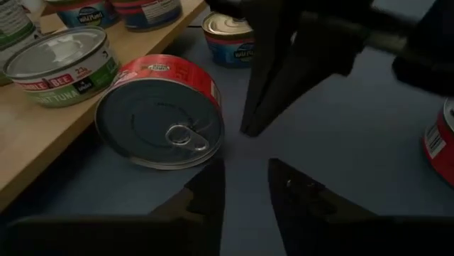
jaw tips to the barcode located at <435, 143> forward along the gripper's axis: 4.2 centimetres
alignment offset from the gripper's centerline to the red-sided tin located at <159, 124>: 5.8 centimetres to the left, 0.5 centimetres up
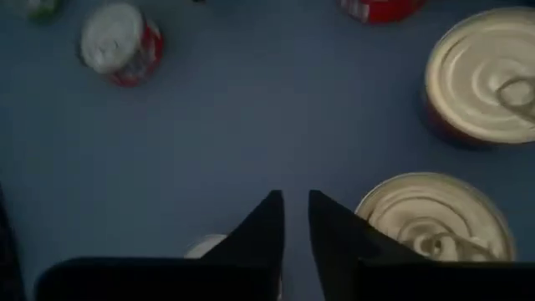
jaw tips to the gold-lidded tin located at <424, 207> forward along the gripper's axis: 4.2 centimetres
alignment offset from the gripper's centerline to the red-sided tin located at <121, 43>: 16.1 centimetres to the left, 6.3 centimetres up
